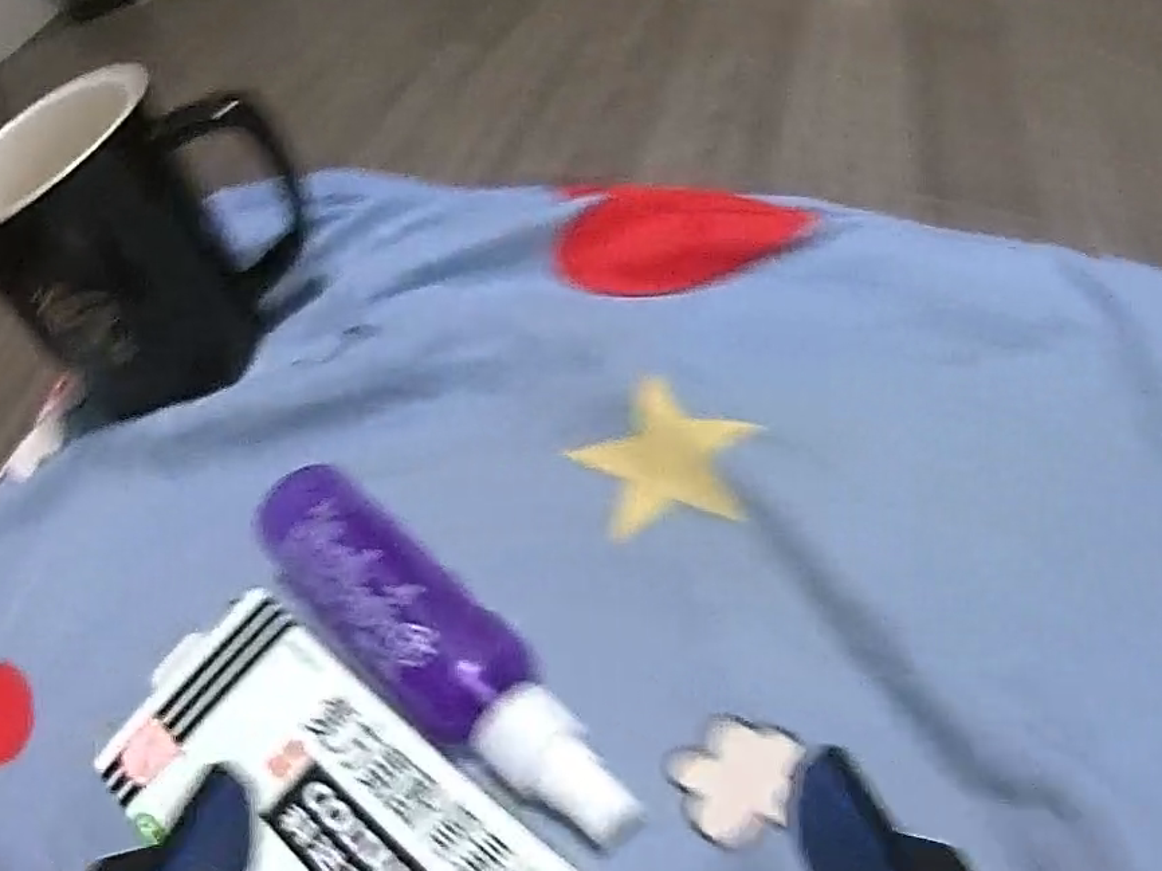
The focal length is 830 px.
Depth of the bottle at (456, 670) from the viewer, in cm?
18.9
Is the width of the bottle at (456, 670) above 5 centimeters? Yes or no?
no
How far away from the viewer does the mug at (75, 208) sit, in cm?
20.3
